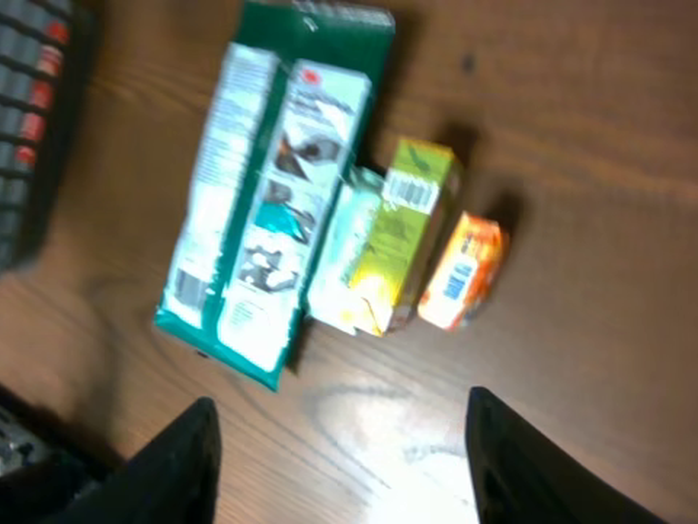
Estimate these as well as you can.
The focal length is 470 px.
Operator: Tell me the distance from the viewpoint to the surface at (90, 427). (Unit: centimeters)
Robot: About 51.0 centimeters.
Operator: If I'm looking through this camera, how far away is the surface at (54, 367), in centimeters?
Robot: The depth is 53.7 centimeters.
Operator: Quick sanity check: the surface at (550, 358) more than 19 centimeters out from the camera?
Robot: Yes
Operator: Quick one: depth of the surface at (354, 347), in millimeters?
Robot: It's 386 millimeters away.
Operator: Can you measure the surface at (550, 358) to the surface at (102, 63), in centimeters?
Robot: Somewhere around 54.1 centimeters.
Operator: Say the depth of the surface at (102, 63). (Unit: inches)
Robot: Close to 20.4 inches.
